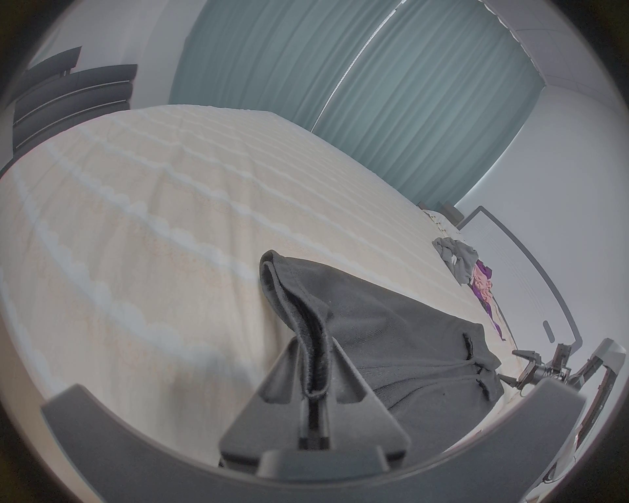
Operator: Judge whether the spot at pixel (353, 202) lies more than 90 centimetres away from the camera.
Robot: No.
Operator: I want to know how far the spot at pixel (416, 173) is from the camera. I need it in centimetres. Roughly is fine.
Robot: Estimated at 139 centimetres.
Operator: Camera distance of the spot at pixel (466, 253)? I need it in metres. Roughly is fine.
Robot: The camera is 0.53 metres from the spot at pixel (466, 253).
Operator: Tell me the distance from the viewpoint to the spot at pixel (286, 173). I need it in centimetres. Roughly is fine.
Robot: It's 32 centimetres away.
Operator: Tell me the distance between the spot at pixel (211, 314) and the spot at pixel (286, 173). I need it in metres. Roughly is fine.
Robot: Straight line: 0.29 metres.
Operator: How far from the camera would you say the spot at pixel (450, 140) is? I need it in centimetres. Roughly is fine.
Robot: 111 centimetres from the camera.
